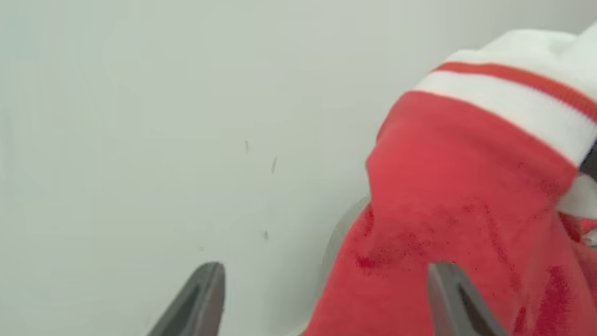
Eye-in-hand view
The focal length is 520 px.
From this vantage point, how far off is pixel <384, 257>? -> about 13.4 cm
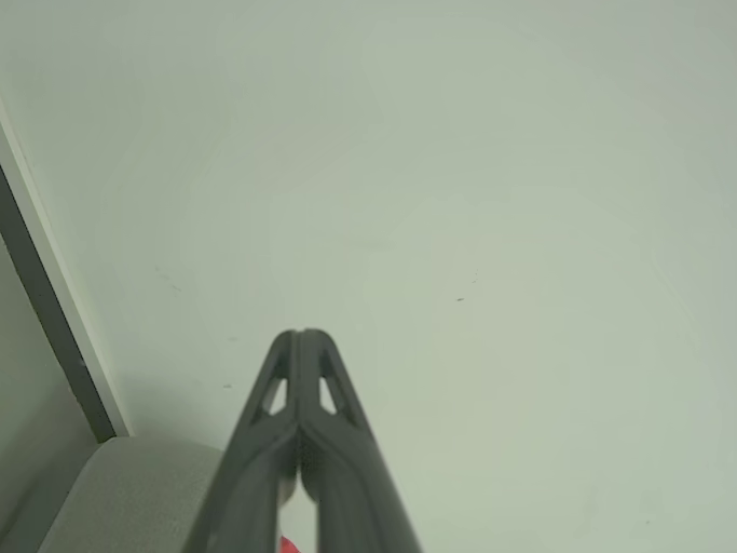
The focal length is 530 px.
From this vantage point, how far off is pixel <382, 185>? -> about 62.0 cm
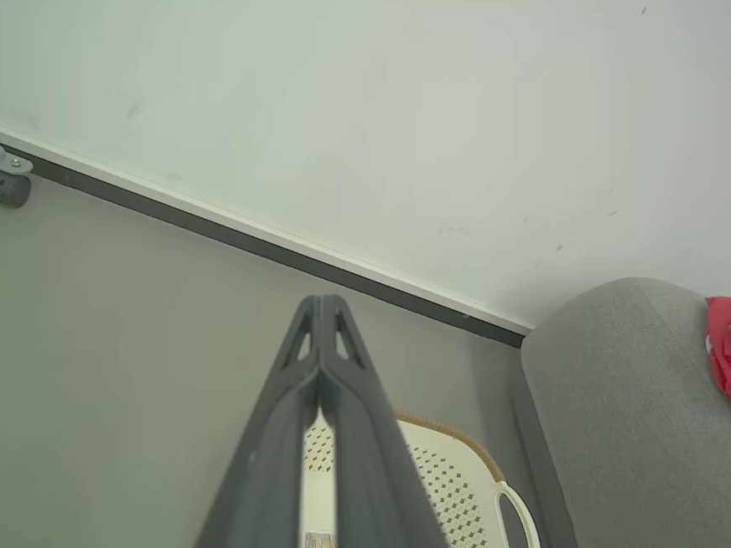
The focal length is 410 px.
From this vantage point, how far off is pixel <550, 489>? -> about 59.0 cm
